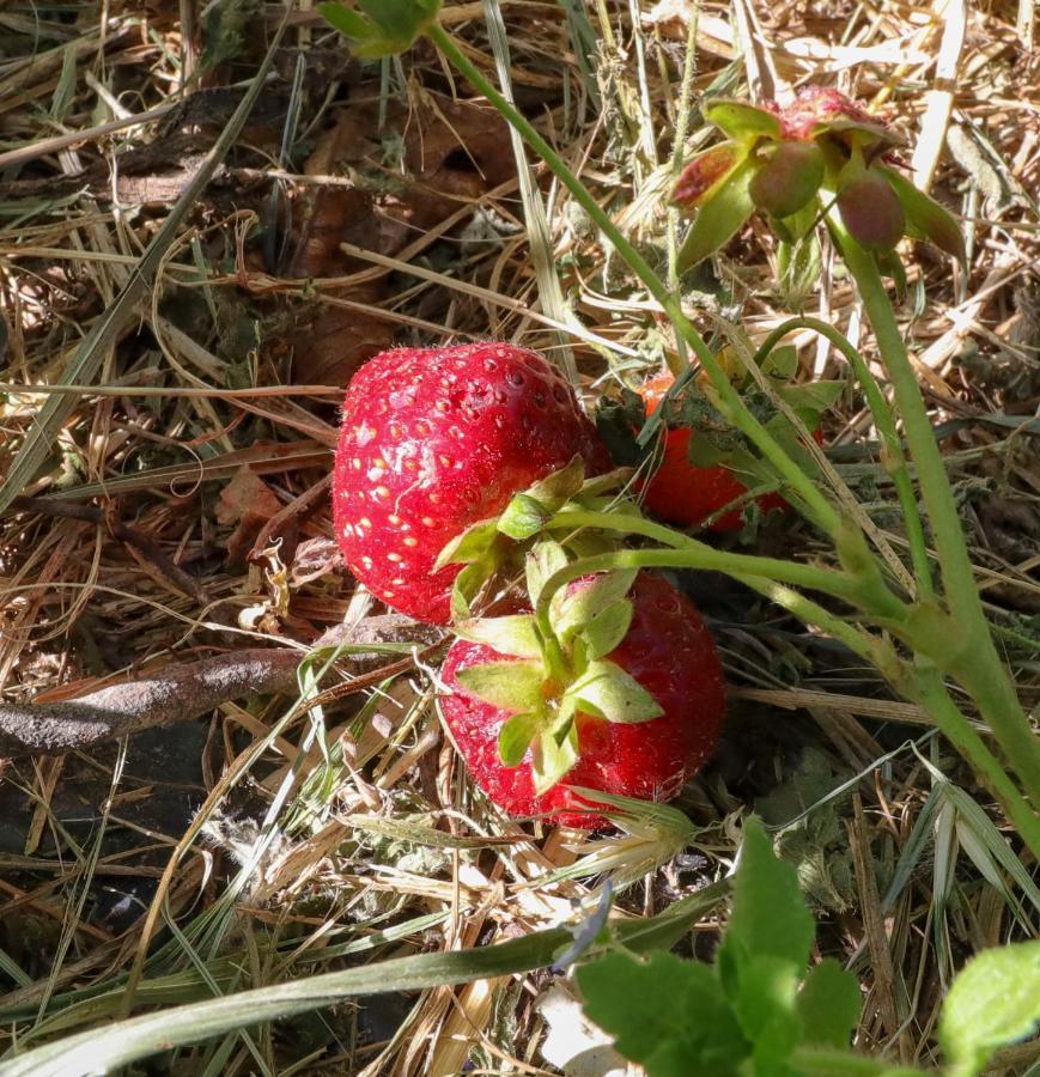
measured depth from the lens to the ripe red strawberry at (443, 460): 20 cm
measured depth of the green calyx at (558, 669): 19 cm
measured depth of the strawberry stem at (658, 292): 18 cm
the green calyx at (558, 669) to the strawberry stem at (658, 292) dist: 4 cm
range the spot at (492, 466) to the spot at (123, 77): 12 cm
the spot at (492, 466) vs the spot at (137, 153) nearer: The spot at (492, 466)
